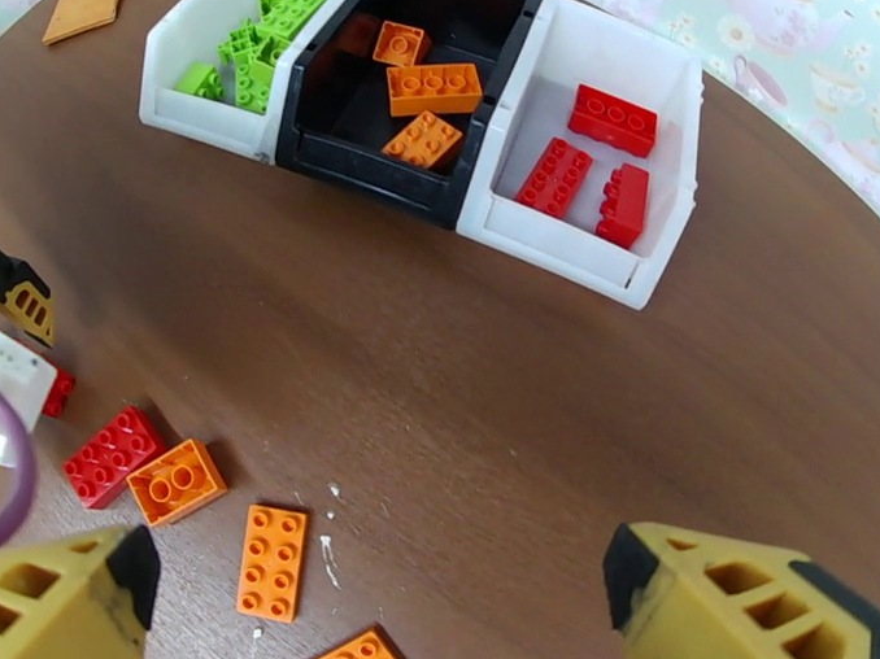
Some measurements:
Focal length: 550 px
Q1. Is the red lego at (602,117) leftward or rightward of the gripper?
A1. Right.

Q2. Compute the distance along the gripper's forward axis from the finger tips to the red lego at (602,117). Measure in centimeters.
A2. Approximately 31.4 cm.

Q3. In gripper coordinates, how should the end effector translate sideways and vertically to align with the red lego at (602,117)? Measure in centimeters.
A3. 14.7 cm to the right, 3.3 cm up.

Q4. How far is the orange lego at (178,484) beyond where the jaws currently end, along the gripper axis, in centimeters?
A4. Approximately 12.9 cm.

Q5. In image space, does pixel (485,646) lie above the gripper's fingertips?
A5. No.

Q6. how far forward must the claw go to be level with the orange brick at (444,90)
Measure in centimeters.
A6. Approximately 32.7 cm.

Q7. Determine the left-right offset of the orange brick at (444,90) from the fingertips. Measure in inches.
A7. 1.3 in to the right.

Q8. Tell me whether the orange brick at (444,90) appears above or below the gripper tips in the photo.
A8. Above.

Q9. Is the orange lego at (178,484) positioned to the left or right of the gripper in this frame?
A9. Left.

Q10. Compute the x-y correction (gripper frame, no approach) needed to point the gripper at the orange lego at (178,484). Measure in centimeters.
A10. 11.9 cm to the left, 12.9 cm down.

